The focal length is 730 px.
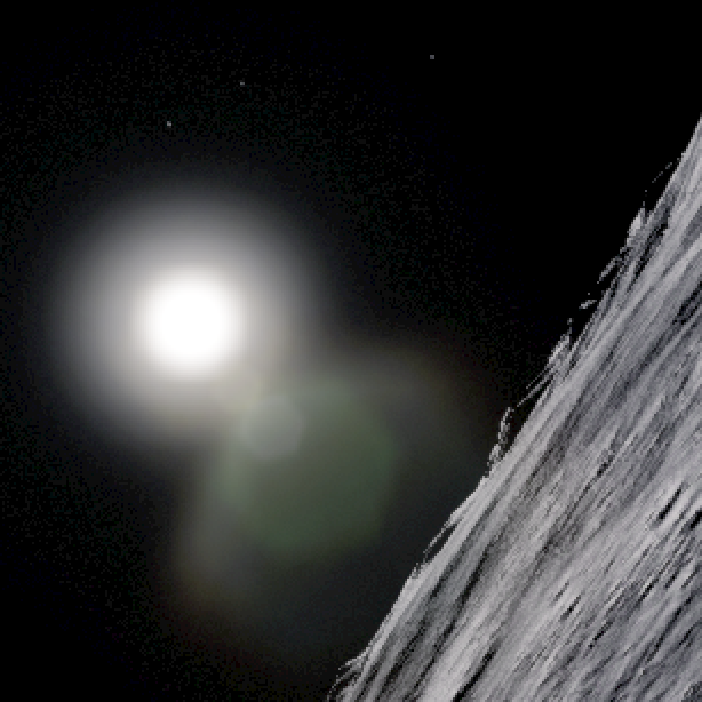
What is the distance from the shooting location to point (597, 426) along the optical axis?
4380 centimetres

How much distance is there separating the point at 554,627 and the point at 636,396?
53.9 ft

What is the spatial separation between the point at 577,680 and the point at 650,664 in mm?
4460

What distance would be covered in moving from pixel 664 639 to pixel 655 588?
273 centimetres

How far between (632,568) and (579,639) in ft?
8.42

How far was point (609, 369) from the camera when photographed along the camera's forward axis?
173ft

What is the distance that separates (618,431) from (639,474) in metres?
10.0

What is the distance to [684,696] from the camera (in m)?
12.9

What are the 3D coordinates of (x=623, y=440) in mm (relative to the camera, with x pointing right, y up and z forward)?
(12015, -4285, 35004)

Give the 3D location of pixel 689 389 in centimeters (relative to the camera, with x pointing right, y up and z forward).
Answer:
(1186, -161, 2820)

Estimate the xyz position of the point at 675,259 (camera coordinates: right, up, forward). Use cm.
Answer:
(2560, 691, 6427)

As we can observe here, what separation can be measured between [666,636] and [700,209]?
66.3 metres

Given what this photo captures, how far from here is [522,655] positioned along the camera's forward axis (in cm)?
2726

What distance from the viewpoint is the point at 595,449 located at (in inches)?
1584

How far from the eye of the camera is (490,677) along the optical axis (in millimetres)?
30162

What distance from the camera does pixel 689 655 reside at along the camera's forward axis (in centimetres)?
1385

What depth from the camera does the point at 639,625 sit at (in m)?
17.5

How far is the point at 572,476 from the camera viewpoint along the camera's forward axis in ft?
137
